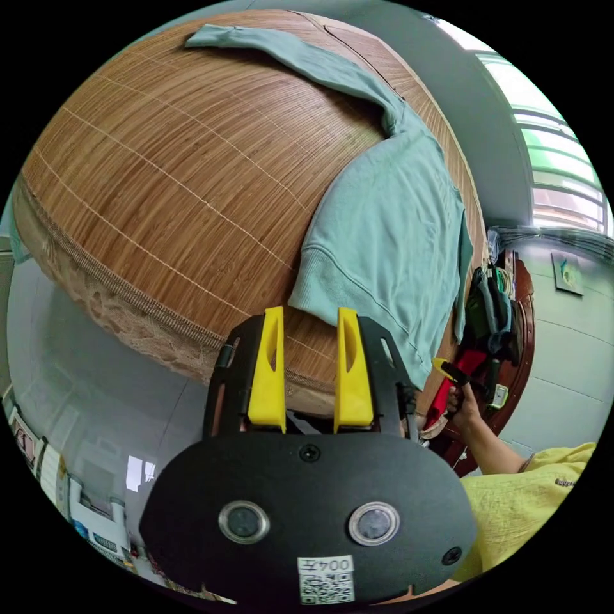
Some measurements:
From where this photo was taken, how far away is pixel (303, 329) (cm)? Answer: It's about 22.4 centimetres away.
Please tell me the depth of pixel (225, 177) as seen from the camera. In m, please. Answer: Its depth is about 0.141 metres.
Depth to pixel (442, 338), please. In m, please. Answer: It's about 0.566 metres away.
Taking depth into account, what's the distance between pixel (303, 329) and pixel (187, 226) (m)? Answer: About 0.172 metres.
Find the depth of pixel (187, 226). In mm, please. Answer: Estimated at 135 millimetres.
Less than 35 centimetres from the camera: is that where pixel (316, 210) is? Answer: Yes
